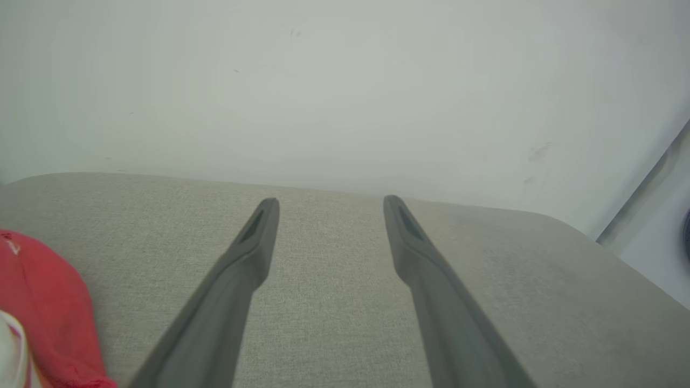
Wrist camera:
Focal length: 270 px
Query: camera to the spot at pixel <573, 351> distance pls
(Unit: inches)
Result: 10.8in.
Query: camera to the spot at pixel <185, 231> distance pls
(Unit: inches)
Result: 12.3in.
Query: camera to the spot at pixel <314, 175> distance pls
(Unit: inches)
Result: 26.1in.
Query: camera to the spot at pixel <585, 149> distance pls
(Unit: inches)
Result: 30.5in.
